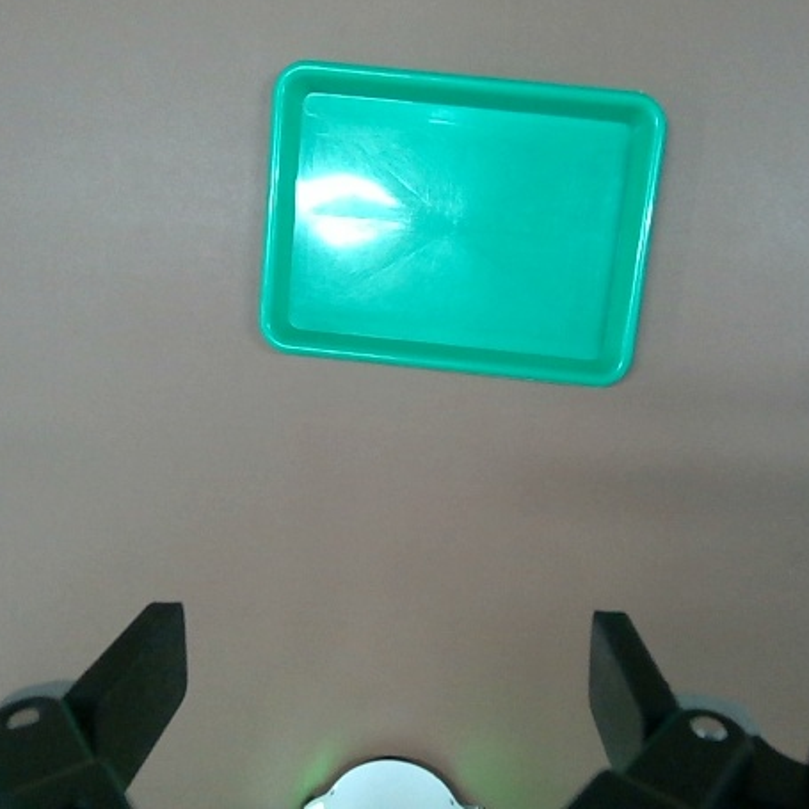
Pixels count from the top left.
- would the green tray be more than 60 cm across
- No
